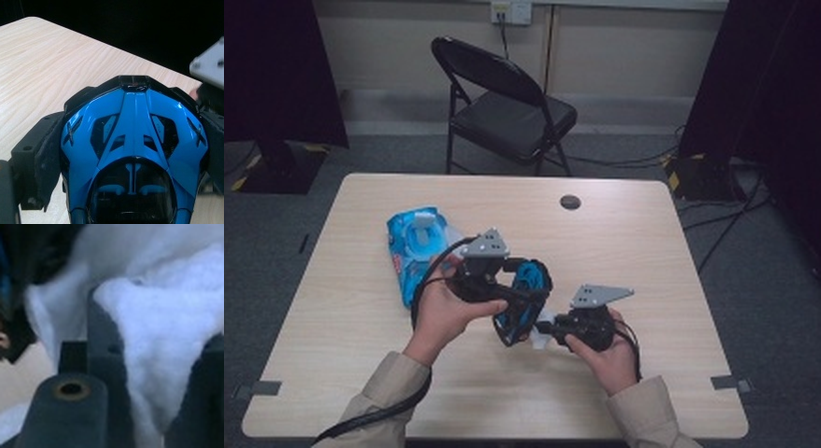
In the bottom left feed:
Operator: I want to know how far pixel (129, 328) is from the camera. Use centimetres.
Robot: Depth: 8.1 centimetres.
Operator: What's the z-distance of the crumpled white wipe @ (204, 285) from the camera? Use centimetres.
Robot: 9.0 centimetres.
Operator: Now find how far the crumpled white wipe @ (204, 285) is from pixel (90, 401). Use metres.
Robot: Just about 0.036 metres.
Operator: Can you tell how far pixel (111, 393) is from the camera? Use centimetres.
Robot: 7.8 centimetres.
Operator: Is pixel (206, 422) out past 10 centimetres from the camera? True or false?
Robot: False
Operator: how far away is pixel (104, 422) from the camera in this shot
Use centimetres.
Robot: Pixel (104, 422) sits about 6.5 centimetres away.
